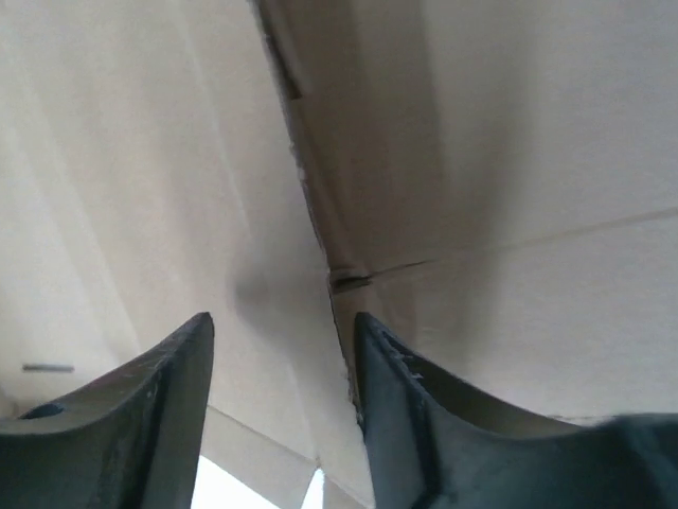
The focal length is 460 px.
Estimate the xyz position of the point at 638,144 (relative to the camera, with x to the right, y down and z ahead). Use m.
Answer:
(0.071, -0.026, 0.116)

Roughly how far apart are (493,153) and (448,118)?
1.5 cm

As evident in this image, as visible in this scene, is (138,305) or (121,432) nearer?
(121,432)

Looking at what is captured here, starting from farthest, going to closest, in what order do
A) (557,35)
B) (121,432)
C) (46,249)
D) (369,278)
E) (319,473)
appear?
(46,249), (319,473), (369,278), (557,35), (121,432)

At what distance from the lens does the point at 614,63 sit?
0.11m

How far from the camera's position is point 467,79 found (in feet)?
0.40

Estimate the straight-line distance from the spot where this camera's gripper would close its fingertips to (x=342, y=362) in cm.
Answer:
2.6

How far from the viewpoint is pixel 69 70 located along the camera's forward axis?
0.16 m

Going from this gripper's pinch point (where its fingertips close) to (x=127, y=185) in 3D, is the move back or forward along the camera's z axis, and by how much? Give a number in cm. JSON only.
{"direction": "forward", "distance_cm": 2.0}

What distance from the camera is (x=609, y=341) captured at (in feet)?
0.44

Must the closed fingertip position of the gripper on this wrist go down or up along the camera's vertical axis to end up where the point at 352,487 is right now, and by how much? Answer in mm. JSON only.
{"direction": "down", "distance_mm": 68}

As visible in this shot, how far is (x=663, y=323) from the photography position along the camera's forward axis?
5.06 inches

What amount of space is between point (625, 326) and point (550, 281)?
2.2 centimetres

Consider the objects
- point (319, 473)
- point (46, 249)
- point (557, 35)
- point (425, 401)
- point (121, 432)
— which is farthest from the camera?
point (46, 249)

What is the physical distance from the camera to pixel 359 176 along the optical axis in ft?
0.46

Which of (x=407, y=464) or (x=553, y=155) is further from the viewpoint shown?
(x=553, y=155)

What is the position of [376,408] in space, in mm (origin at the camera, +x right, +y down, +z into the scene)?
(8, 35, 105)

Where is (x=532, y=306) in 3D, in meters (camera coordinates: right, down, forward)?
(0.056, 0.015, 0.139)

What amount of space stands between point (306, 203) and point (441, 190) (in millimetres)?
39

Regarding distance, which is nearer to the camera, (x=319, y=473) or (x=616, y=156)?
(x=616, y=156)

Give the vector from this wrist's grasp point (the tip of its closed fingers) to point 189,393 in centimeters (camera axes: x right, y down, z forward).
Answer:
(-1.6, 1.1, -4.6)

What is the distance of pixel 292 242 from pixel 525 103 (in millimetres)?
76

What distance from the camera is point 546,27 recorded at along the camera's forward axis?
0.11 meters

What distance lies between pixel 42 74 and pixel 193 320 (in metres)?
0.12

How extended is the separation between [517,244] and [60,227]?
7.53 inches

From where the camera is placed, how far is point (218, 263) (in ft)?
0.53

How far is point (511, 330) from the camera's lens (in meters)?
0.14
